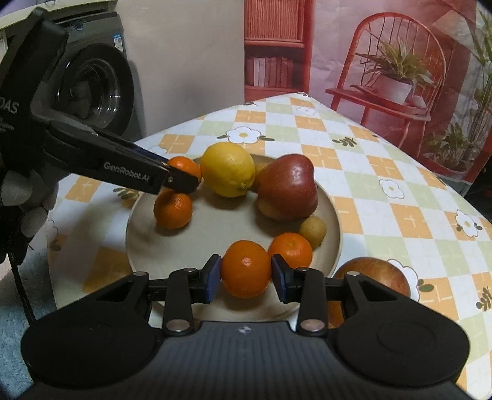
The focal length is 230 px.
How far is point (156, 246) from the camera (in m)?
0.197
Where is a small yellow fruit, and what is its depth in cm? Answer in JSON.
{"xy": [313, 229], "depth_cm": 18.9}
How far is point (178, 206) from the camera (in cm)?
19.6
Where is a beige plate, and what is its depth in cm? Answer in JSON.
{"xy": [215, 234], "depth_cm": 21.1}
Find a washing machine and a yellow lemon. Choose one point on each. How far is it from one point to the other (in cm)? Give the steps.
Washing machine: pixel (92, 83), depth: about 77.3 cm
Yellow lemon: pixel (228, 169), depth: about 20.9 cm
Difference in the image plane: about 85.5 cm
Depth difference = 77.3 - 20.9 = 56.4 cm
Distance = sqrt(difference in the image plane^2 + depth difference^2) = sqrt(85.5^2 + 56.4^2) = 102.4 cm
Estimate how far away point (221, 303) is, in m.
0.161
